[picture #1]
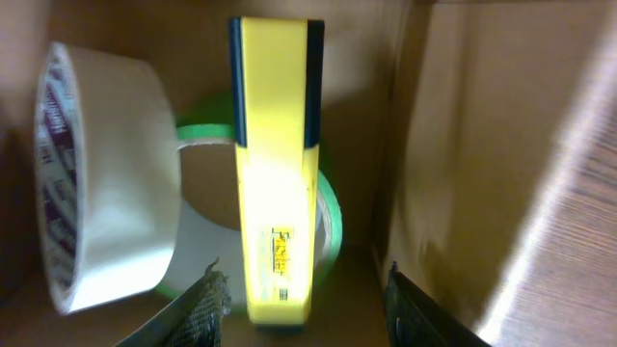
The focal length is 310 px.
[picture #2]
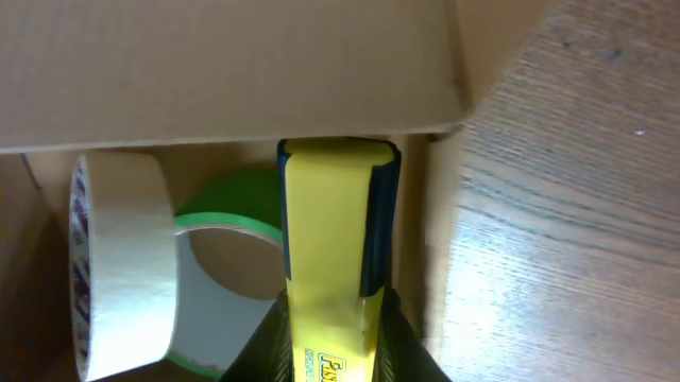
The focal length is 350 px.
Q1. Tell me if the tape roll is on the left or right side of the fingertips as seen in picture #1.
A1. left

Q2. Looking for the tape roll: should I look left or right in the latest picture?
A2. left

